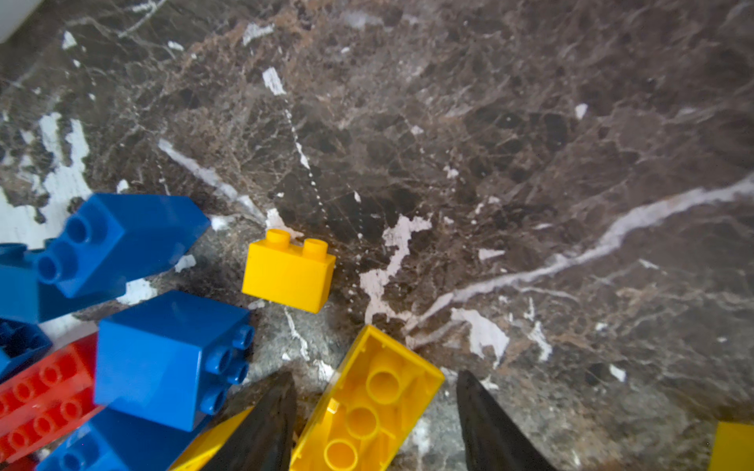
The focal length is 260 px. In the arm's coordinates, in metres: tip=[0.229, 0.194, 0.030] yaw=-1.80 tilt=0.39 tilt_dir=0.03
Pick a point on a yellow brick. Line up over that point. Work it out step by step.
Yellow brick: pixel (370, 408)
Where the gripper would land: (375, 386)
Error right in the picture ≈ -0.002 m
Error up in the picture ≈ -0.007 m
Picture right, in the arm's axes = (cos(yaw), sin(yaw)) = (cos(-1.80), sin(-1.80)) = (-0.227, -0.974)
Picture up, in the arm's axes = (-sin(yaw), cos(yaw)) = (0.974, -0.227)
Move = error right × picture right + error up × picture up = -0.002 × (-0.227, -0.974) + (-0.007) × (0.974, -0.227) = (-0.006, 0.004) m
Target = tip + move = (0.229, 0.194) + (-0.006, 0.004) = (0.223, 0.198) m
Distance to move = √((-0.006)² + 0.004²) = 0.007 m
Already lined up (within 0.02 m)? 0.007 < 0.02, so yes
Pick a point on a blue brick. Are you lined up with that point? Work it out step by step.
Blue brick: pixel (119, 442)
Where the gripper would land: (375, 386)
Error right in the picture ≈ -0.092 m
Error up in the picture ≈ -0.020 m
Picture right, in the arm's axes = (cos(yaw), sin(yaw)) = (cos(-1.80), sin(-1.80)) = (-0.227, -0.974)
Picture up, in the arm's axes = (-sin(yaw), cos(yaw)) = (0.974, -0.227)
Move = error right × picture right + error up × picture up = -0.092 × (-0.227, -0.974) + (-0.020) × (0.974, -0.227) = (0.001, 0.094) m
Target = tip + move = (0.229, 0.194) + (0.001, 0.094) = (0.230, 0.288) m
Distance to move = √(0.001² + 0.094²) = 0.094 m
Lined up (within 0.02 m)? 0.094 ≥ 0.02, so no
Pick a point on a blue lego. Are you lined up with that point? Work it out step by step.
Blue lego: pixel (174, 345)
Where the gripper would land: (375, 386)
Error right in the picture ≈ -0.071 m
Error up in the picture ≈ 0.013 m
Picture right, in the arm's axes = (cos(yaw), sin(yaw)) = (cos(-1.80), sin(-1.80)) = (-0.227, -0.974)
Picture up, in the arm's axes = (-sin(yaw), cos(yaw)) = (0.974, -0.227)
Move = error right × picture right + error up × picture up = -0.071 × (-0.227, -0.974) + 0.013 × (0.974, -0.227) = (0.029, 0.066) m
Target = tip + move = (0.229, 0.194) + (0.029, 0.066) = (0.258, 0.260) m
Distance to move = √(0.029² + 0.066²) = 0.072 m
Lined up (within 0.02 m)? 0.072 ≥ 0.02, so no
